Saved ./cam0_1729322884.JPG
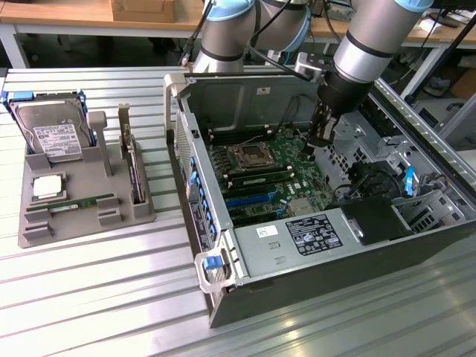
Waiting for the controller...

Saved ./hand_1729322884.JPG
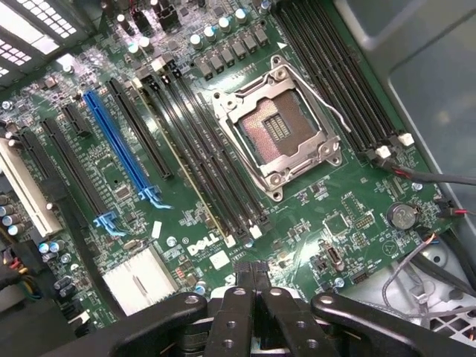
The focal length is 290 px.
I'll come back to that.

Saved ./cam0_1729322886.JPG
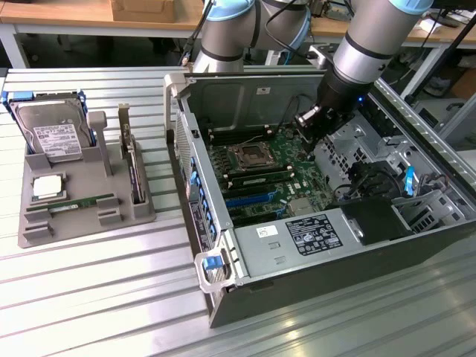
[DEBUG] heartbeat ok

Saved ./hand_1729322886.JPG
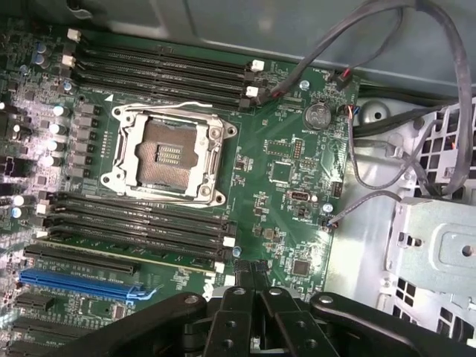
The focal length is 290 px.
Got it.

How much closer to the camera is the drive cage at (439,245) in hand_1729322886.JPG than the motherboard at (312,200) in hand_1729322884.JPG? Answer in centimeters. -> 8.2cm
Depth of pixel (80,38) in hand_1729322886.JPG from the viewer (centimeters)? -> roughly 22.4cm
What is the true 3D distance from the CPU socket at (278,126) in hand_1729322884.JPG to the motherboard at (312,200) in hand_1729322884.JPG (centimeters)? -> roughly 6.6cm
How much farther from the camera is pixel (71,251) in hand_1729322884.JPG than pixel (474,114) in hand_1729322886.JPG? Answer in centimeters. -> 4.4cm
